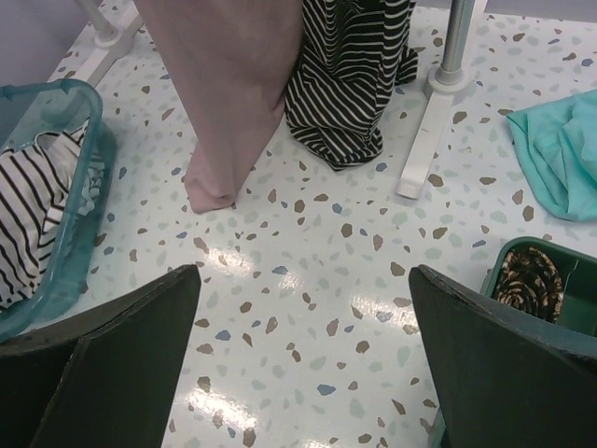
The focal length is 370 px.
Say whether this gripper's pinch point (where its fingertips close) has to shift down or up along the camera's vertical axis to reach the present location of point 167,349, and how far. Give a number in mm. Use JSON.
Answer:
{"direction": "down", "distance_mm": 21}

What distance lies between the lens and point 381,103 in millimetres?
380

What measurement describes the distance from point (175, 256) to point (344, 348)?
0.818 feet

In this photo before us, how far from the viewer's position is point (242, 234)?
48.3cm

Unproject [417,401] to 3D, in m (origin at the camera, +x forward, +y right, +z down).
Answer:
(0.380, 0.116, 0.179)

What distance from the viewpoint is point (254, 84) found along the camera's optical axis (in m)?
0.471

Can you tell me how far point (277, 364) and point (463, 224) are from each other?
274 mm

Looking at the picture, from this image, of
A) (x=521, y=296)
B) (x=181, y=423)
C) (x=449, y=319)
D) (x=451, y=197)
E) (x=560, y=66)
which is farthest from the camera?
(x=560, y=66)

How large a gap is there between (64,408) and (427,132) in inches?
18.80

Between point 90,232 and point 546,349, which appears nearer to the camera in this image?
point 546,349

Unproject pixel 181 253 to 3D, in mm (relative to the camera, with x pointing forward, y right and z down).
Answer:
(488, -166, 32)

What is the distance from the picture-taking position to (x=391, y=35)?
0.315 m

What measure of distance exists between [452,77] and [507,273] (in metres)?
0.276

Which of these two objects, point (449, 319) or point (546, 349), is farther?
point (449, 319)

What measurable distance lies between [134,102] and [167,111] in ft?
0.229

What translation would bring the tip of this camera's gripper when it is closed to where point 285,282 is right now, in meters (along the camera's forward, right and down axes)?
(0.301, -0.023, 0.046)

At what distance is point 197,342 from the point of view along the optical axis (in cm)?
44.1

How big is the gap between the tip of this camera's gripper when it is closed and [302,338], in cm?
29.3

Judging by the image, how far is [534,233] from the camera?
0.421 m

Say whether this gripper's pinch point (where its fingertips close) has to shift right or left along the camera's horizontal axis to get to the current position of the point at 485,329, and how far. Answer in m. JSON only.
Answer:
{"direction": "right", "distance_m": 0.045}

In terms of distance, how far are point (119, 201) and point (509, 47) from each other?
607mm

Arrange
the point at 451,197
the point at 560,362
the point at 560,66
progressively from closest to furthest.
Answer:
the point at 560,362
the point at 451,197
the point at 560,66

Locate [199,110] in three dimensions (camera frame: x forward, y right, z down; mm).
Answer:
(401, -117, -130)

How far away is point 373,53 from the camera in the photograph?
387 millimetres

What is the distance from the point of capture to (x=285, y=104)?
52.9 centimetres

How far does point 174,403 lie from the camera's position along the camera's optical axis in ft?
1.376

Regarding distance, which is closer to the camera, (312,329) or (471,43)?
(312,329)
